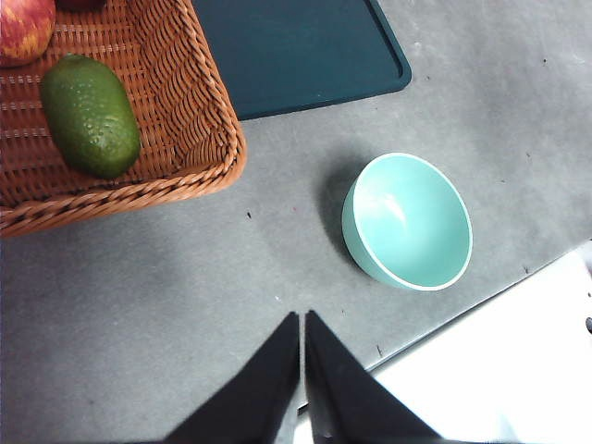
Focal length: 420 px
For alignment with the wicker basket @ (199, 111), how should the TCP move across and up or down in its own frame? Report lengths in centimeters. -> left by 7.7 cm and up by 3.9 cm
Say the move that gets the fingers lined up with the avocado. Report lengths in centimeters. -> left by 13.0 cm and up by 4.2 cm
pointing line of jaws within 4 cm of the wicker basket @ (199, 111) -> no
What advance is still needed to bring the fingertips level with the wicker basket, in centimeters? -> 21.4 cm
